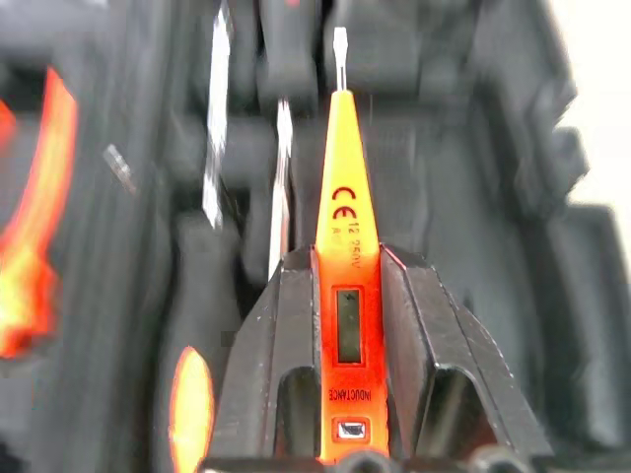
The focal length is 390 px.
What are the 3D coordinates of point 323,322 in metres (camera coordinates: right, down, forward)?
(0.002, 0.019, 0.089)

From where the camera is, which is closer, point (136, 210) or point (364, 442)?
point (364, 442)

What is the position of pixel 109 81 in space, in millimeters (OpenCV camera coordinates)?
(-67, -52, 126)

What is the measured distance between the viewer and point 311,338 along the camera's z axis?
6.4 centimetres

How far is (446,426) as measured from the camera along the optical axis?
0.209 ft

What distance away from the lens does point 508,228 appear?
12.4 centimetres

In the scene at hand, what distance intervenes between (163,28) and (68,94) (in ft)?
0.130

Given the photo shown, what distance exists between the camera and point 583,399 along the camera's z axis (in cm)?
9.9

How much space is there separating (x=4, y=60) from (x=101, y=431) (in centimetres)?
13.2

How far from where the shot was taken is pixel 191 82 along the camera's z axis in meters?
0.136

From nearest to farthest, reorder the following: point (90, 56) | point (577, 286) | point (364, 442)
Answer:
point (364, 442) < point (577, 286) < point (90, 56)

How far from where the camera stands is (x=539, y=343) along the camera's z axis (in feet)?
0.365

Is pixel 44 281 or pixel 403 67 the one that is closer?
pixel 44 281

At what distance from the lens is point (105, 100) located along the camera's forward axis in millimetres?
123

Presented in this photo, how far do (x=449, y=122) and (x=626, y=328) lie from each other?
84 millimetres

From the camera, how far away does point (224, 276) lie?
109mm

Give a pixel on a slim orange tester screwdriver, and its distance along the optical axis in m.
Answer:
(340, 177), 0.096 m
